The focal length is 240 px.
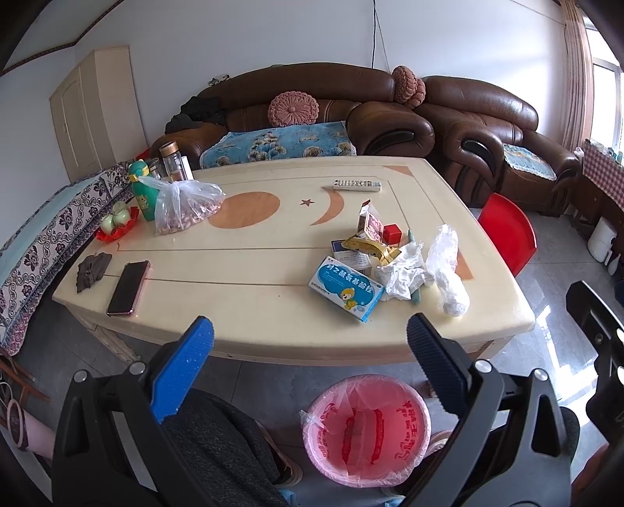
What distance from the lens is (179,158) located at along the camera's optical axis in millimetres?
702

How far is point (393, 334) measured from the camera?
33.4cm

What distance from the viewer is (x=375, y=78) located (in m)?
1.479

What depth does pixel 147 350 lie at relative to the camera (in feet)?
2.617

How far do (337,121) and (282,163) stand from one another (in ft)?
2.860

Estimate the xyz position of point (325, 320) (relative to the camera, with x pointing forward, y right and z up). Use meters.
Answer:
(0.365, 0.020, -0.109)

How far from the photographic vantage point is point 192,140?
1344 millimetres

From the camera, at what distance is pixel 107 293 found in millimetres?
427

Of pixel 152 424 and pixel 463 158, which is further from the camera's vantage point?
pixel 463 158

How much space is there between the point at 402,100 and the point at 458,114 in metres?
0.493

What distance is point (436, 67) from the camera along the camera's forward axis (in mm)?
1460

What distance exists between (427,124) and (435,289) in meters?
1.151

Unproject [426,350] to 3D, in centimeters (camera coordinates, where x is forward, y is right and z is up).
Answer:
(9.1, 5.0, -4.4)

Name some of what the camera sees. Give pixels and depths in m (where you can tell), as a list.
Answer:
- blue-and-white box (347,289): 0.370 m
- crumpled white tissue (402,273): 0.362 m
- phone (128,287): 0.420 m
- bench (272,296): 0.410 m
- wadded clear plastic bag (446,270)
- pink-lined bin (366,429): 0.555 m

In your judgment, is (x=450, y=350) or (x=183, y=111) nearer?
(x=450, y=350)

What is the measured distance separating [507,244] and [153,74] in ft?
10.331

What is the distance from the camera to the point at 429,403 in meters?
0.596

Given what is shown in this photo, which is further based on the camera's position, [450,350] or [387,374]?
[387,374]
